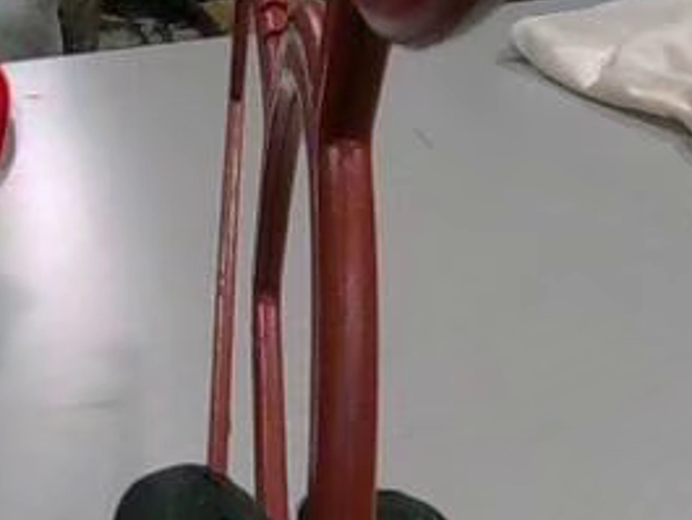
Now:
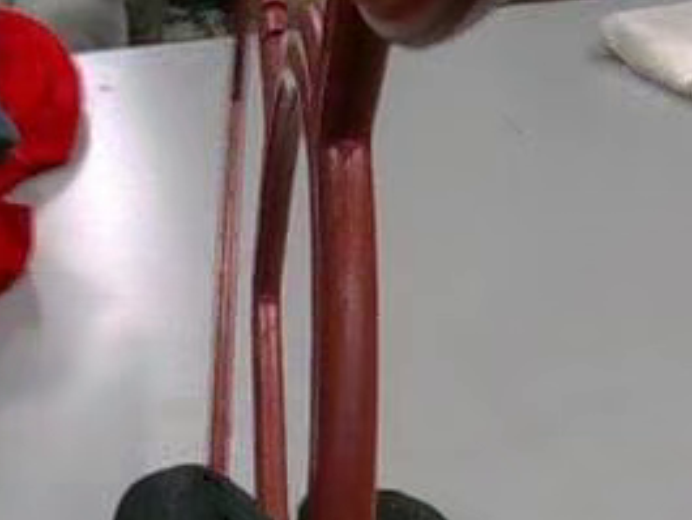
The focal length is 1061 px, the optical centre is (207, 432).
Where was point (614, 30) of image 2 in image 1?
[524, 34]
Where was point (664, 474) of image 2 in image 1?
[551, 453]
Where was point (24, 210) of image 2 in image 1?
out of view
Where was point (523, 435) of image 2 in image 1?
[422, 420]
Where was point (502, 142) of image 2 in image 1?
[414, 144]
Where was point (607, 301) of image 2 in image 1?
[505, 294]
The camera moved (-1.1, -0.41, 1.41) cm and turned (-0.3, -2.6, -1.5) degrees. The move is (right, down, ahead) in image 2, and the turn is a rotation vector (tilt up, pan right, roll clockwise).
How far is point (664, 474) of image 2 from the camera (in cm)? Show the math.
Match in image 1: (551, 453)
Lens distortion: small
Without the rotation = (551, 453) rotated by (0.3, 2.6, 1.5) degrees = (604, 458)
Shift in x = 604 − 664 = -60 px
Pixels from centre = 604 − 207 = 397 px
Depth = (focal length × move right − pixels from centre × move ahead) / shift = (1061 × (-1.1) − 397 × 1.41) / (-60) = (-1167.1 − 559.77) / (-60) = -1726.87 / (-60) = 28.8 cm
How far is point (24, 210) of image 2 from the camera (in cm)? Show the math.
Match in image 1: out of view, so can't triangulate
Depth by eye ≈ 43.1 cm
